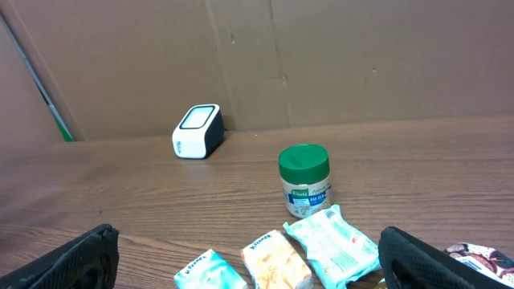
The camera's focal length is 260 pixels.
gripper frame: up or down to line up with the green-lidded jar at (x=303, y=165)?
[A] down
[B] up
[A]
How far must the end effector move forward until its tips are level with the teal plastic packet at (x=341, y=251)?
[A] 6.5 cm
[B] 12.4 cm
[B]
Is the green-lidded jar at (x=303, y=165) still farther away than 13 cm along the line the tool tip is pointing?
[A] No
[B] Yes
[B]
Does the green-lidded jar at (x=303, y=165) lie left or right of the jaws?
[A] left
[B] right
[B]
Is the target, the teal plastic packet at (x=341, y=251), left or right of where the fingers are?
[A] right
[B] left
[A]
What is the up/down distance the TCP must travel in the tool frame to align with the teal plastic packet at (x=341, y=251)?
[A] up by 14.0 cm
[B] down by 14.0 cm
[B]
